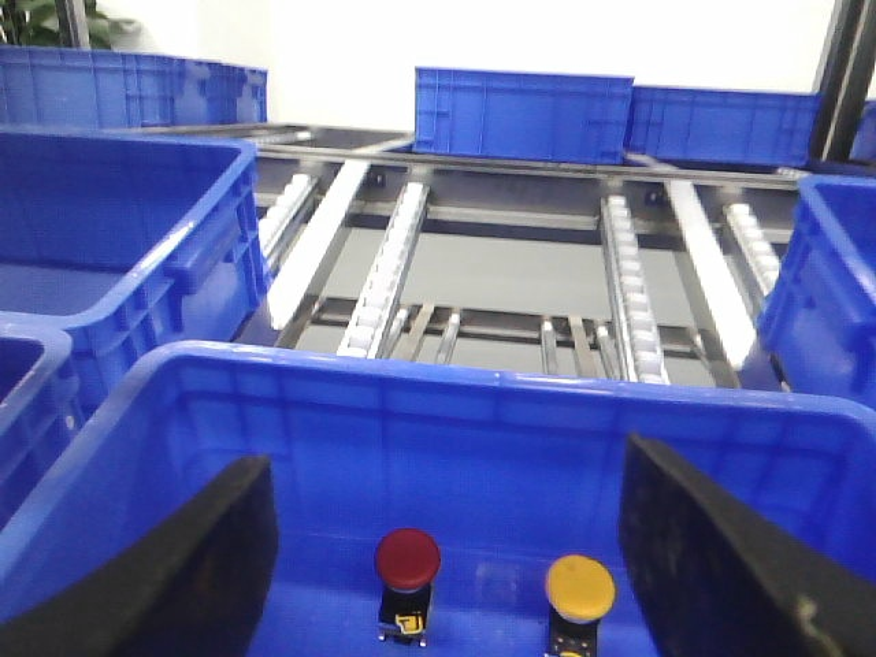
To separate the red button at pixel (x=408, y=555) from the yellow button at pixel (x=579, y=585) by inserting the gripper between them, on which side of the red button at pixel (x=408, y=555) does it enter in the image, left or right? right
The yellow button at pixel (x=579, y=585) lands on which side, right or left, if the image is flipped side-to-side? left
